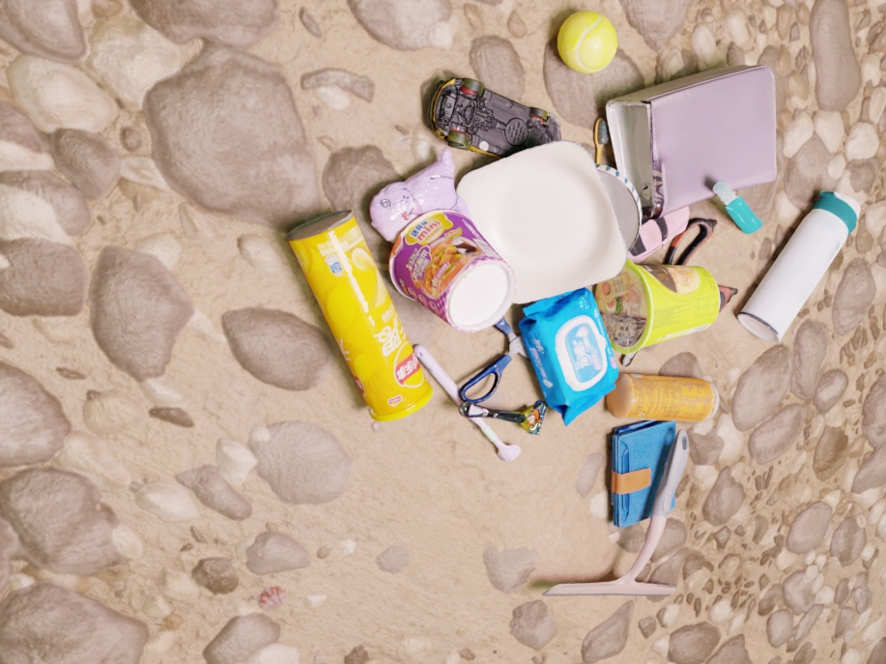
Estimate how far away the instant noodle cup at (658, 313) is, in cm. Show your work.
Edge pixels: (601, 316), (714, 279)
True size parallel to the image plane ≈ 14.3 cm
Size in pixels = √((714 − 601)² + (316 − 279)²) = 119 px
Focal length ≈ 890 px
Distance = focal length × true size / size in pixels = 890 × 14.3 / 119 = 106.9 cm
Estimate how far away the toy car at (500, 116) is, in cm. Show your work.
Edge pixels: (428, 104), (561, 137)
True size parallel to the image plane ≈ 14.7 cm
Size in pixels = √((561 − 428)² + (137 − 104)²) = 137 px
Distance = focal length × true size / size in pixels = 890 × 14.7 / 137 = 95.5 cm
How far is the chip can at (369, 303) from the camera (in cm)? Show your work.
Edge pixels: (315, 217), (409, 415)
True size parallel to the image plane ≈ 22.4 cm
Size in pixels = √((409 − 315)² + (415 − 217)²) = 219 px
Distance = focal length × true size / size in pixels = 890 × 22.4 / 219 = 91.0 cm
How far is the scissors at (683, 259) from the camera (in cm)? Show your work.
Edge pixels: (693, 218), (627, 366)
True size parallel to the image plane ≈ 20.9 cm
Size in pixels = √((693 − 627)² + (366 − 218)²) = 162 px
Distance = focal length × true size / size in pixels = 890 × 20.9 / 162 = 114.8 cm
